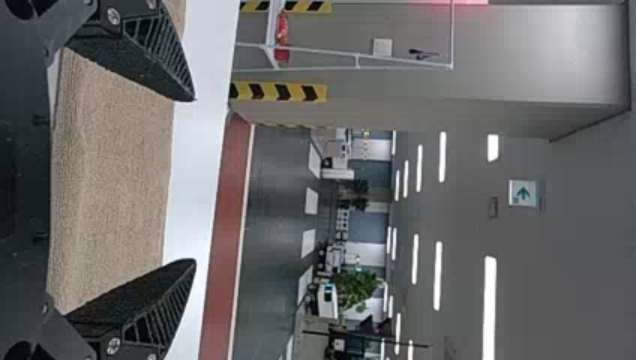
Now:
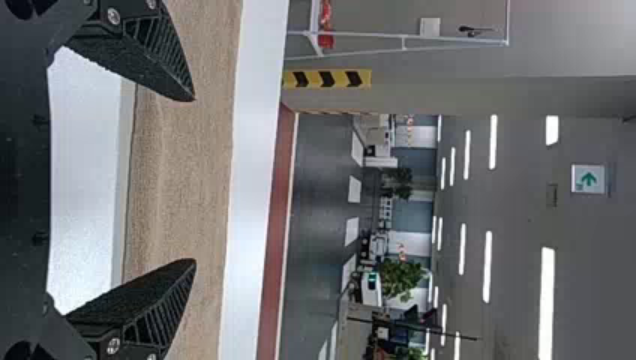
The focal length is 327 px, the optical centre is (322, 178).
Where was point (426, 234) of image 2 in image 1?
[382, 245]
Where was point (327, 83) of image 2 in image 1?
[283, 96]
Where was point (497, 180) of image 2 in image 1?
[445, 193]
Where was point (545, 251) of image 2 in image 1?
[488, 259]
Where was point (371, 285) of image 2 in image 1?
[327, 297]
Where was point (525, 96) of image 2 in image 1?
[468, 116]
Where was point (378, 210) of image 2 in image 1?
[335, 222]
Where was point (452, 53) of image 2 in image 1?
[402, 73]
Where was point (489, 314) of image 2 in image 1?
[439, 321]
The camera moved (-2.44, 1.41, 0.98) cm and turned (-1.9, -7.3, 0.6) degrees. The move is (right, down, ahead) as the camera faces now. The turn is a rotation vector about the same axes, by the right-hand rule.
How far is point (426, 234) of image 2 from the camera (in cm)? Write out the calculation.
Same point in image 1: (382, 245)
Lens distortion: small
Corrected for the turn = (382, 245) rotated by (1.9, 7.3, -0.6) degrees = (426, 235)
Parallax in y = 235 - 234 = 1 px, too small to triangulate
Depth ≈ 1206.2 cm
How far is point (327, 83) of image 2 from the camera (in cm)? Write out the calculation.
Same point in image 1: (283, 96)
Lens distortion: small
Corrected for the turn = (283, 96) rotated by (1.9, 7.3, -0.6) degrees = (324, 85)
Parallax in x = 324 - 327 = -3 px, too small to triangulate
Depth ≈ 226.5 cm
